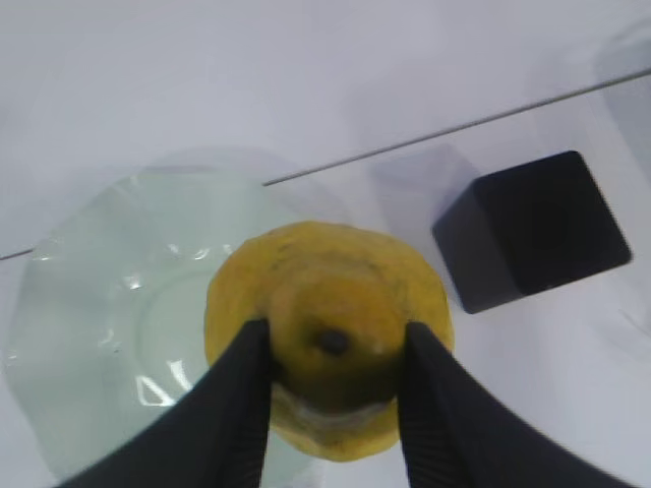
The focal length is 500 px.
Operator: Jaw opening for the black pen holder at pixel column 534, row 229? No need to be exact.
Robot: 8 cm
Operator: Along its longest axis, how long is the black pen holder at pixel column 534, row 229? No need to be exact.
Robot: 12 cm
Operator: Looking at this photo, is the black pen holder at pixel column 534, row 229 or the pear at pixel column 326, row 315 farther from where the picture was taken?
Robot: the black pen holder
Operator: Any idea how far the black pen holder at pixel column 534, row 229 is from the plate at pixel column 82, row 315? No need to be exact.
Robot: 30 cm
